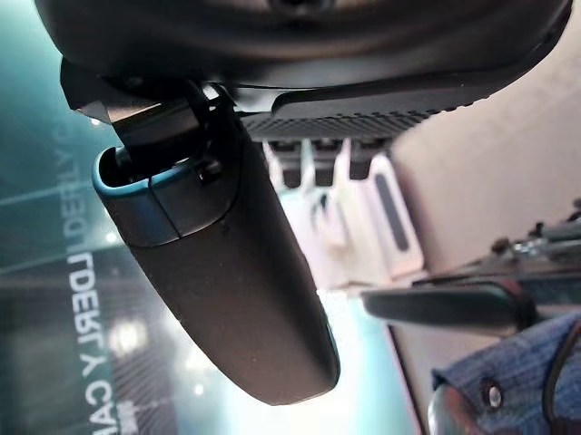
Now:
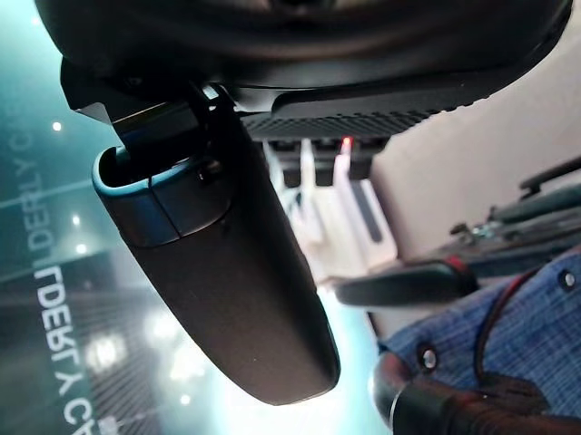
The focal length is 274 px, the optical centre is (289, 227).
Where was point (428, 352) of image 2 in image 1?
[493, 389]
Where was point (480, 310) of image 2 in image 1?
[550, 345]
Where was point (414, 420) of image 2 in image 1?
out of view
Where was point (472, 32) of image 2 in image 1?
on the gripper
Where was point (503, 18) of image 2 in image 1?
on the gripper
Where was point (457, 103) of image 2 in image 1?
on the gripper
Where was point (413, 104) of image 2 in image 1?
on the gripper
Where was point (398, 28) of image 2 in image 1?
on the gripper
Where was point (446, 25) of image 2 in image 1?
on the gripper
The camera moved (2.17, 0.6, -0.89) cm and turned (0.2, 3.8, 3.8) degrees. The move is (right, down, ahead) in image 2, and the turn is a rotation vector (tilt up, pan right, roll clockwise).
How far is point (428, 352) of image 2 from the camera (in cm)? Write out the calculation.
Match in image 1: (493, 389)
Lens distortion: small
With the camera's turn undone = (493, 389) rotated by (-0.2, -3.8, -3.8) degrees = (476, 370)
Parallax in x = 476 - 428 = 48 px
Pixels from centre = 476 - 289 = 187 px
Depth = (focal length * move right - pixels from centre * move ahead) / parallax = (274 * 2.17 - 187 * (-0.89)) / 48 = (594.58 - (-166.43)) / 48 = 761.01 / 48 = 15.9 cm
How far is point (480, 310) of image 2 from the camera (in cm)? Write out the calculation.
Match in image 1: (550, 345)
Lens distortion: small
With the camera's turn undone = (550, 345) rotated by (-0.2, -3.8, -3.8) degrees = (524, 323)
Parallax in x = 524 - 480 = 44 px
Pixels from centre = 524 - 289 = 235 px
Depth = (focal length * move right - pixels from centre * move ahead) / parallax = (274 * 2.17 - 235 * (-0.89)) / 44 = (594.58 - (-209.15)) / 44 = 803.73 / 44 = 18.3 cm
